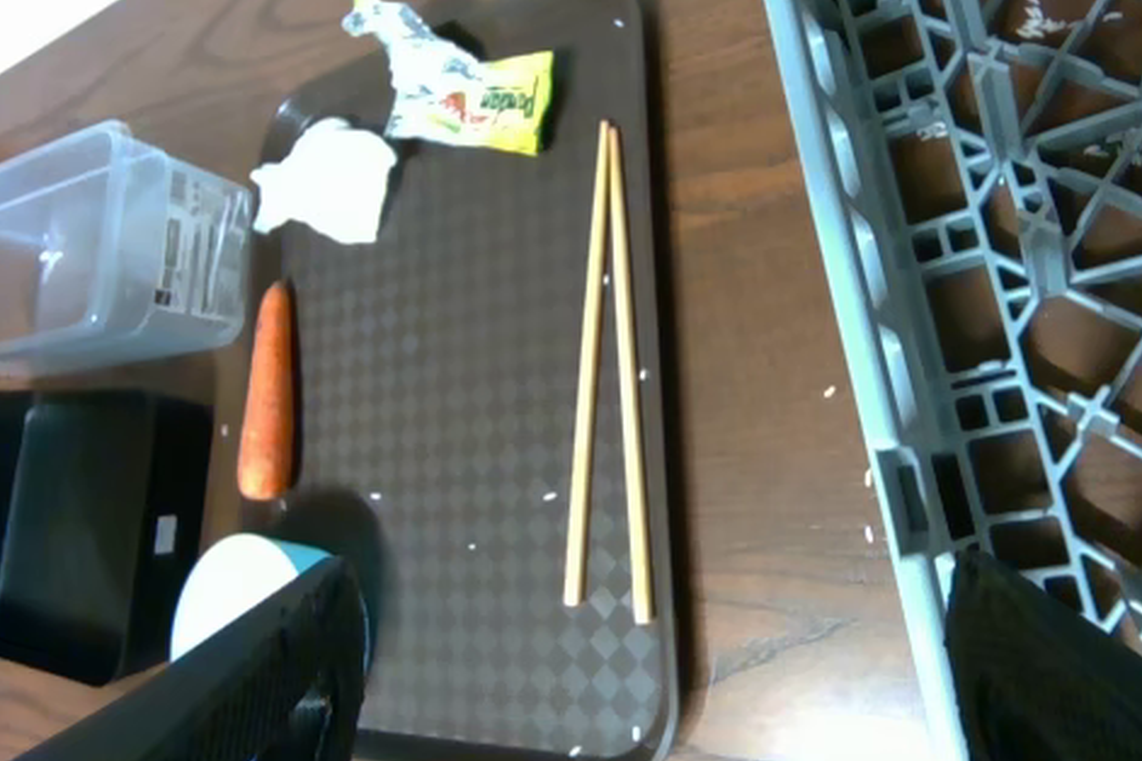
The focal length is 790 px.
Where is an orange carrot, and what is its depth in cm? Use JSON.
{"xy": [267, 408], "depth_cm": 47.1}
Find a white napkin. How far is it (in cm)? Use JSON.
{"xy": [326, 182], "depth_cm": 48.6}
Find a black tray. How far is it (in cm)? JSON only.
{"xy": [520, 684], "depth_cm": 37.9}
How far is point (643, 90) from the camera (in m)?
0.397
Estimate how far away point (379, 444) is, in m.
0.449
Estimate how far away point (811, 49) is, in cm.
28.4
